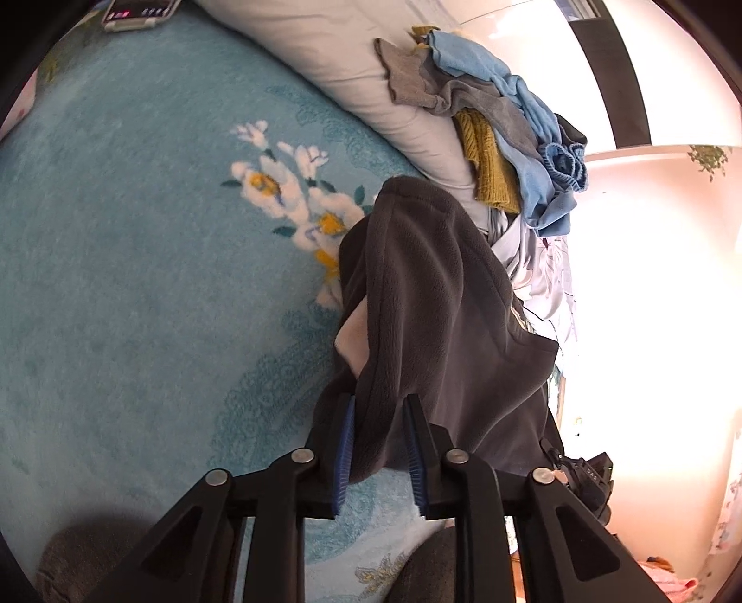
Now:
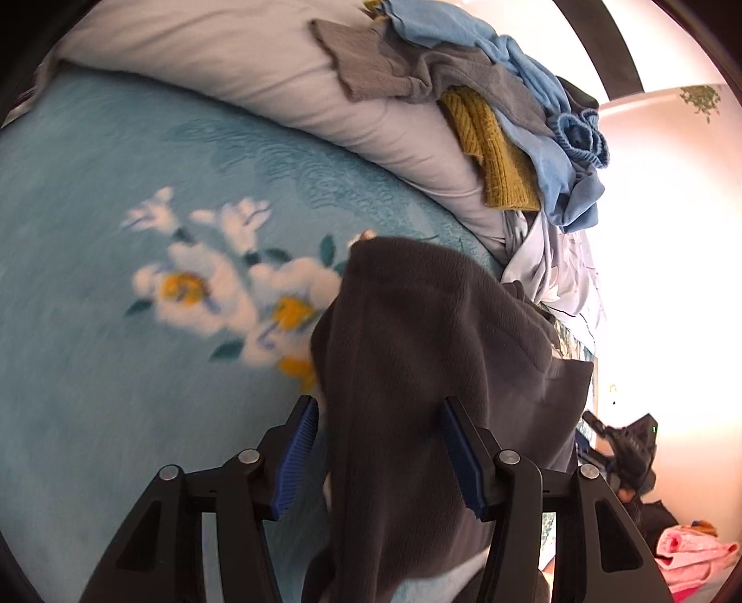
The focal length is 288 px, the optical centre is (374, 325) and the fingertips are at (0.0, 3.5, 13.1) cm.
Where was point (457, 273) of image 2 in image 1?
[448, 204]
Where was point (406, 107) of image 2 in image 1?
[429, 116]
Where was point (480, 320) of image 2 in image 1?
[459, 239]
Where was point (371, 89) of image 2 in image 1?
[408, 98]
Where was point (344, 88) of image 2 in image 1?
[391, 93]
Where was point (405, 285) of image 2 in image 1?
[418, 200]
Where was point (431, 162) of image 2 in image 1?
[440, 158]
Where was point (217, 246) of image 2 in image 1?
[291, 167]
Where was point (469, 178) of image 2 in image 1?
[465, 176]
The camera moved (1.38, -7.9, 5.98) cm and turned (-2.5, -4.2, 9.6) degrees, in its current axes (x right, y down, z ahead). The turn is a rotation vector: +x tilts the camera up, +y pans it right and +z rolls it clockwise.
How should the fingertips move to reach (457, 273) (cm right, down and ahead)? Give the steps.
Match in image 1: (448, 204)
Lens distortion: too large to triangulate
Depth by eye ≈ 12.5 cm
Right of the camera ≈ 3.8 cm
Down from the camera ≈ -2.3 cm
From the fingertips = (right, down, depth) − fingertips = (3.8, -2.3, 12.5) − (0.0, 3.5, 13.1) = (3.8, -5.8, -0.6) cm
Between the fingers? no
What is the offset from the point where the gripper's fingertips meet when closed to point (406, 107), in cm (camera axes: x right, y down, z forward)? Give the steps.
Match in image 1: (429, 116)
Lens distortion: too large to triangulate
Depth by eye ≈ 18.8 cm
Right of the camera ≈ 2.7 cm
Down from the camera ≈ -18.2 cm
From the fingertips = (right, down, depth) − fingertips = (2.7, -18.2, 18.8) − (0.0, 3.5, 13.1) = (2.7, -21.7, 5.7) cm
Between the fingers? no
